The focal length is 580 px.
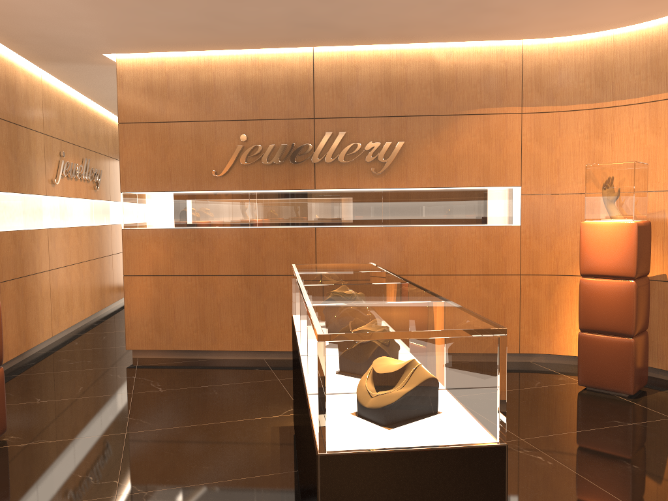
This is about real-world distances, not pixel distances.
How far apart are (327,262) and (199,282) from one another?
1.42 metres

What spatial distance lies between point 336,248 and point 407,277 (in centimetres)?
82

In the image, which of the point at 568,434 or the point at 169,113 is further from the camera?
the point at 169,113

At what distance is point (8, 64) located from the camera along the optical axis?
612 centimetres

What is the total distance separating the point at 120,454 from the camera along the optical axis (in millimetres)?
3869

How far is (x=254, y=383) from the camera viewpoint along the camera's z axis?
17.9ft

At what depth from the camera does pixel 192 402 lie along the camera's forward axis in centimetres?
493

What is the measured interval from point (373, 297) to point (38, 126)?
5938 mm

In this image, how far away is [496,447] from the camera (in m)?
1.84

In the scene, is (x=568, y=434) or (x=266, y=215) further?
(x=266, y=215)

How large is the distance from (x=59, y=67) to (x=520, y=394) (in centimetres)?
609

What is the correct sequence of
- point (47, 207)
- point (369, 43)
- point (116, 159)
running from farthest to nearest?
point (116, 159), point (47, 207), point (369, 43)

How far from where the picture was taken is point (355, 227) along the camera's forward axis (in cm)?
615

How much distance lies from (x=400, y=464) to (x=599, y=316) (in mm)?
3820

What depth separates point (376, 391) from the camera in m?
1.79

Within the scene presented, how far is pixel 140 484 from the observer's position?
3.43 meters

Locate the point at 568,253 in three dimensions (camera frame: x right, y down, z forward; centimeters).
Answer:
(239, 3, 591)

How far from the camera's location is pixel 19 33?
5.43 m

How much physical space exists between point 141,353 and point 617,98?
18.5 feet

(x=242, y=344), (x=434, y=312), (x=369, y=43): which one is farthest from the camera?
(x=242, y=344)

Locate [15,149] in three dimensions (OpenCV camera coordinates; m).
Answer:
(-3.44, -1.09, 6.24)

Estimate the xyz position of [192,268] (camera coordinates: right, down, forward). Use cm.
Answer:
(-154, 20, 632)

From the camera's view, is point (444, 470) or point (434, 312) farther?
point (434, 312)
